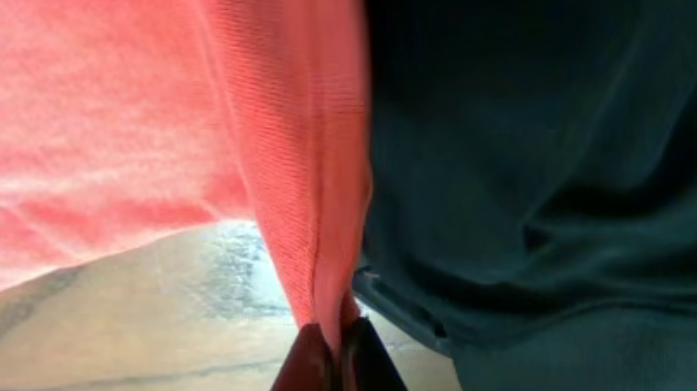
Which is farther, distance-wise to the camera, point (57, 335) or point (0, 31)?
point (57, 335)

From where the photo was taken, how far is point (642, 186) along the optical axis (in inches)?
6.48

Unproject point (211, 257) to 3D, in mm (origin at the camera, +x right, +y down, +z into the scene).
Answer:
(-46, 21, 188)

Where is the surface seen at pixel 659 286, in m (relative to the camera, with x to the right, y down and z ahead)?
(0.105, 0.031, 0.193)

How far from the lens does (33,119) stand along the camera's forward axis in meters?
0.156

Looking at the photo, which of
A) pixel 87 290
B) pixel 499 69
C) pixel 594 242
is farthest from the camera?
pixel 87 290

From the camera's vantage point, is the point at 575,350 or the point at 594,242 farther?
the point at 575,350

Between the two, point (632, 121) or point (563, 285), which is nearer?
point (632, 121)

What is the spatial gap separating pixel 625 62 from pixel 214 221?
124mm

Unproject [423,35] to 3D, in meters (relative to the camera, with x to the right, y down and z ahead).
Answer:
(0.019, -0.041, 0.140)

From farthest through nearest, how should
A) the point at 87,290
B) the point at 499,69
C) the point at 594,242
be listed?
the point at 87,290 > the point at 594,242 > the point at 499,69

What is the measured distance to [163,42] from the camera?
14.4 centimetres

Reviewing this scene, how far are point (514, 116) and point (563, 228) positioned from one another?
0.137ft

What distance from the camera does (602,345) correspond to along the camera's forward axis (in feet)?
0.700

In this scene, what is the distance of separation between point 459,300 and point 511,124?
0.073 m

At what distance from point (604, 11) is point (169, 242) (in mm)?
144

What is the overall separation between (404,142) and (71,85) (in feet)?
0.309

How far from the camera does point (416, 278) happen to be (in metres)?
0.191

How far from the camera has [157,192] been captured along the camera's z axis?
16.9 centimetres

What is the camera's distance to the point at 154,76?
14.9 cm

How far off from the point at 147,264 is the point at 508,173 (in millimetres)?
122

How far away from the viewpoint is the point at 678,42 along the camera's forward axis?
0.138 meters

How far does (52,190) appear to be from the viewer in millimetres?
168
